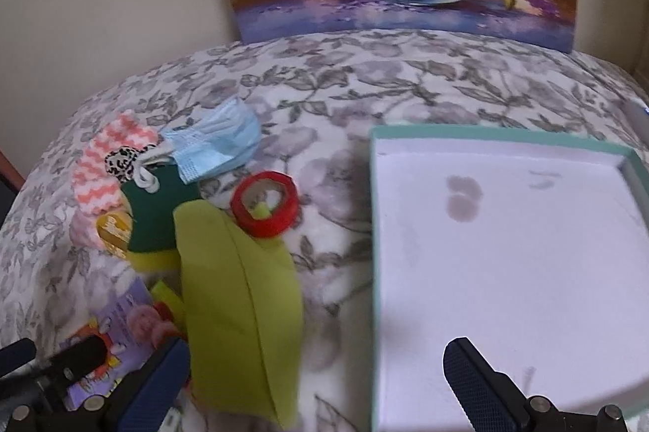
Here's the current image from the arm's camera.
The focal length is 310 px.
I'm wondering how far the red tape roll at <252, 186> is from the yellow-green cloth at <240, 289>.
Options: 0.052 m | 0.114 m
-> 0.114 m
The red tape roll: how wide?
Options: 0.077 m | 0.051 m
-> 0.051 m
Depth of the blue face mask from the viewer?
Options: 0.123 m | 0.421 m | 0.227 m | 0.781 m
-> 0.227 m
